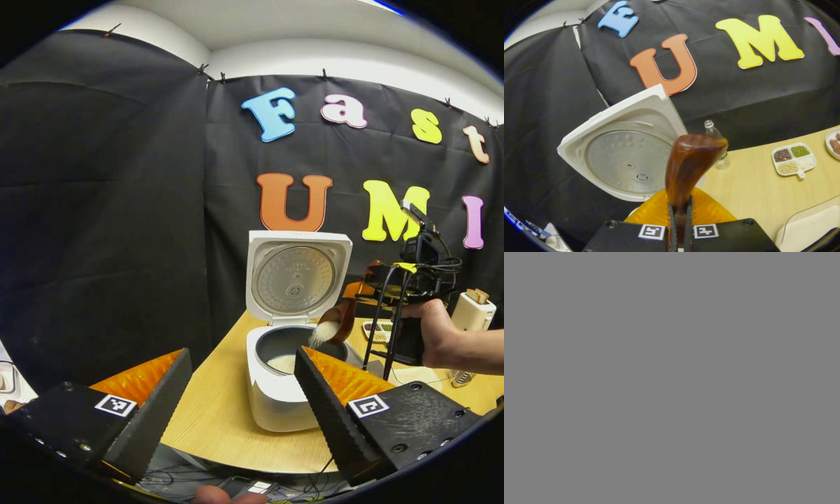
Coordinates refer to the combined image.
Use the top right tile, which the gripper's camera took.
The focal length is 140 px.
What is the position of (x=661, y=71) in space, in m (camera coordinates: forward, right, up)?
(0.572, -0.050, 0.276)

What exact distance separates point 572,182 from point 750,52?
1237mm

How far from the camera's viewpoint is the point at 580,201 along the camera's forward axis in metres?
0.653

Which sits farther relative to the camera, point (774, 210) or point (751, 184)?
point (751, 184)

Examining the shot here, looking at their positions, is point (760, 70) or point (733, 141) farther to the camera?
point (733, 141)

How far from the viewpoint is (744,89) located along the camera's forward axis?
497 millimetres

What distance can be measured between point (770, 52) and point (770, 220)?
67.8cm

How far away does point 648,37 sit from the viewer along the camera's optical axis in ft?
1.607

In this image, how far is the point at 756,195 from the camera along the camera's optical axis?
0.991 ft

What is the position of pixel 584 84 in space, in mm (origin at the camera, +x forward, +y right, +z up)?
(531, -414, 231)

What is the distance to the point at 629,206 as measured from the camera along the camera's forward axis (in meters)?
0.698

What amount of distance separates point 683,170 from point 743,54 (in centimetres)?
59.7

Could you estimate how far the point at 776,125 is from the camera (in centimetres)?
48.5

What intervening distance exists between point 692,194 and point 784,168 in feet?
1.372

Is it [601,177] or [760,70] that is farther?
[760,70]

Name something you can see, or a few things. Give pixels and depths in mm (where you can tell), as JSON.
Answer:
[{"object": "clear bottle", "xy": [711, 130]}, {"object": "cooker lid", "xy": [627, 153]}, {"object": "white board", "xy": [811, 229]}, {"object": "table", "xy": [755, 190], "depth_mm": 325}, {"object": "wooden spoon", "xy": [688, 163], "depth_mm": 77}]

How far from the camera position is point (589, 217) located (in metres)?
0.635

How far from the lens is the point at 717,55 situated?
1.595 ft
